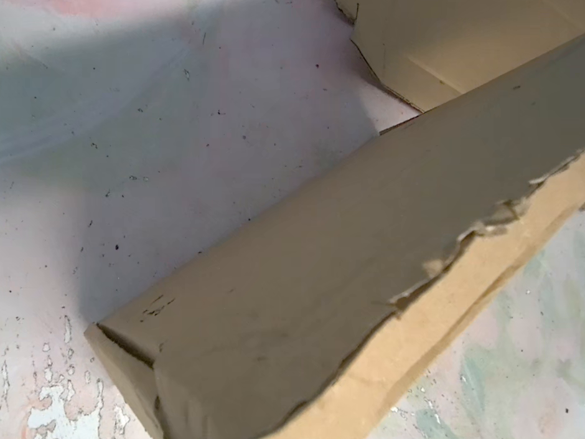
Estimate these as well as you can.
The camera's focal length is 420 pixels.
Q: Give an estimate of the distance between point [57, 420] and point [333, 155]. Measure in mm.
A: 277
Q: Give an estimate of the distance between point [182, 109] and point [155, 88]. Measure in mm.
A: 24
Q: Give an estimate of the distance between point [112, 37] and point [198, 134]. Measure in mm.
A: 92
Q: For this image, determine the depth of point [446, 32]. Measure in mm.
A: 451
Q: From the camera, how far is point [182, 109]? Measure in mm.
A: 309
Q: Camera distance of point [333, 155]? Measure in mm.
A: 368
